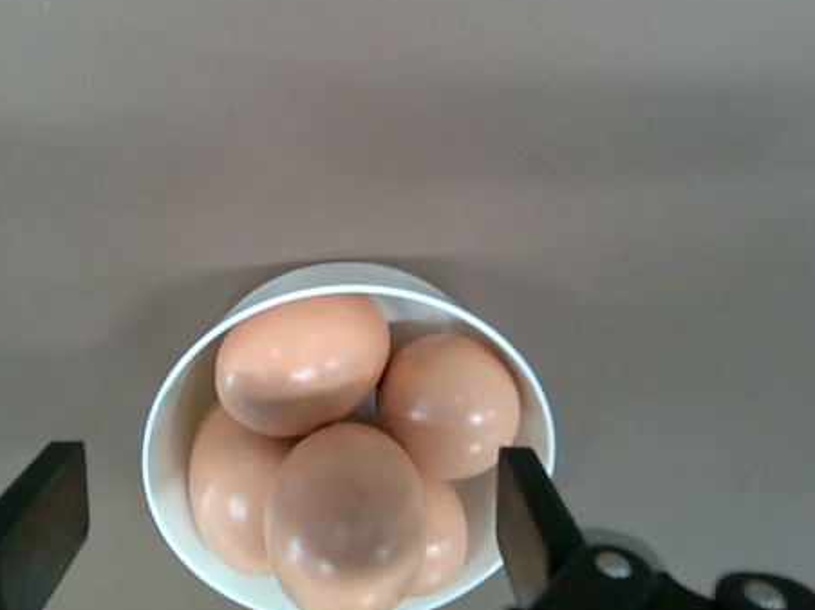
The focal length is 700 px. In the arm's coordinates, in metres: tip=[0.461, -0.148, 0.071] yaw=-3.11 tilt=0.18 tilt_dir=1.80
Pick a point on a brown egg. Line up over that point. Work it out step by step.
Brown egg: at (297, 365)
Where the gripper would land: (300, 384)
Gap right in the picture ≈ -0.001 m
Gap up in the picture ≈ 0.005 m
Picture right, in the arm's axes = (cos(yaw), sin(yaw)) = (cos(-3.11), sin(-3.11)) = (-1.000, -0.032)
Picture up, in the arm's axes = (-sin(yaw), cos(yaw)) = (0.032, -1.000)
Move = gap right × picture right + gap up × picture up = -0.001 × (-1.000, -0.032) + 0.005 × (0.032, -1.000) = (0.001, -0.005) m
New position = tip + move = (0.461, -0.148) + (0.001, -0.005) = (0.462, -0.153) m
Length of the move = √(0.001² + (-0.005)²) = 0.005 m
Lined up to begin with (within 0.02 m)? 0.005 < 0.02, so yes
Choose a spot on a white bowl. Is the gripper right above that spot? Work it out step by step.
White bowl: at (165, 484)
Where the gripper would land: (300, 384)
Gap right in the picture ≈ -0.042 m
Gap up in the picture ≈ -0.037 m
Picture right, in the arm's axes = (cos(yaw), sin(yaw)) = (cos(-3.11), sin(-3.11)) = (-1.000, -0.032)
Picture up, in the arm's axes = (-sin(yaw), cos(yaw)) = (0.032, -1.000)
Move = gap right × picture right + gap up × picture up = -0.042 × (-1.000, -0.032) + (-0.037) × (0.032, -1.000) = (0.041, 0.038) m
New position = tip + move = (0.461, -0.148) + (0.041, 0.038) = (0.502, -0.110) m
Length of the move = √(0.041² + 0.038²) = 0.056 m
Lined up (within 0.02 m)? 0.056 ≥ 0.02, so no
